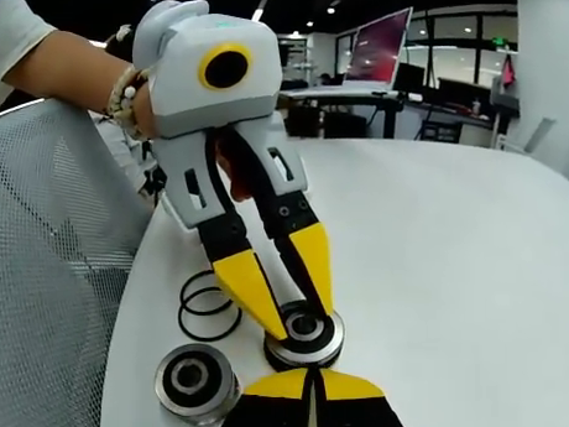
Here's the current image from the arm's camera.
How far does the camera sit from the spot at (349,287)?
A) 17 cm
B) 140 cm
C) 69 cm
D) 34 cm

A

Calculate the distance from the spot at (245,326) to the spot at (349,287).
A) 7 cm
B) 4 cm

A

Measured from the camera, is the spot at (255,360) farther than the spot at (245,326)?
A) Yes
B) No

B

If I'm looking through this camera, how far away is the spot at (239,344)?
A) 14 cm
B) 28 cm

A

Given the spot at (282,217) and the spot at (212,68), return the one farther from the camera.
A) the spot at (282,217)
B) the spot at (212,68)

A

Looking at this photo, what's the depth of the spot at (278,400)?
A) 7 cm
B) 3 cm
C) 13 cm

A

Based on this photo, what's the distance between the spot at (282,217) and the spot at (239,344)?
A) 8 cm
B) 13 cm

A

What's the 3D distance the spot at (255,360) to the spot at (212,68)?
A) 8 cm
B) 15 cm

B

